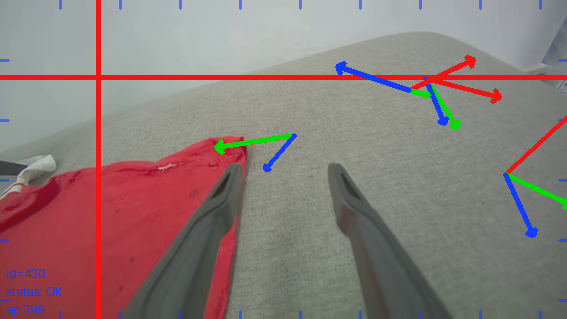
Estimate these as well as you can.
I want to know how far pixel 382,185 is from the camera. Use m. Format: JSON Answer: {"result_m": 0.157}
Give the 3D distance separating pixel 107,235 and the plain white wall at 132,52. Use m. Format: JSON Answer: {"result_m": 0.456}
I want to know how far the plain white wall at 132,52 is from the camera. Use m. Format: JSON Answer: {"result_m": 0.468}
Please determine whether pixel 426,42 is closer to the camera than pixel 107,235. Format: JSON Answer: {"result": false}
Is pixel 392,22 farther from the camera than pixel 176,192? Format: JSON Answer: {"result": true}
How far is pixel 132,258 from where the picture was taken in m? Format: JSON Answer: {"result_m": 0.153}
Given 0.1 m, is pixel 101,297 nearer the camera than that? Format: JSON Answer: {"result": false}
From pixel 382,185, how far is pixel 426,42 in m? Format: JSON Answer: {"result_m": 0.288}
